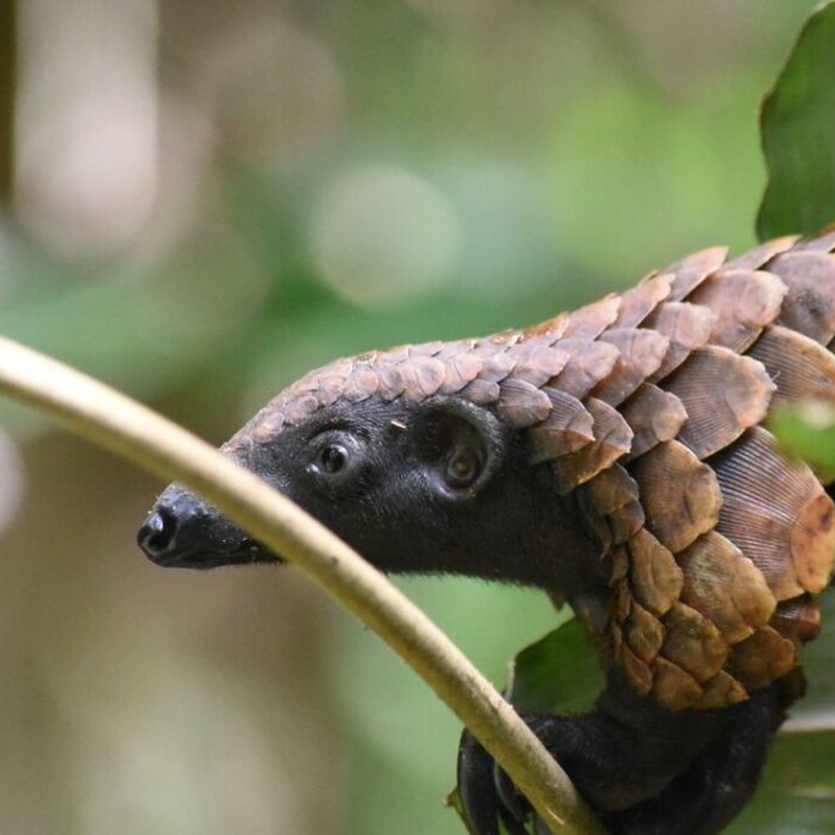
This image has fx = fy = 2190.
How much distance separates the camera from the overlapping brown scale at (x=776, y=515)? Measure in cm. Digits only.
39.0
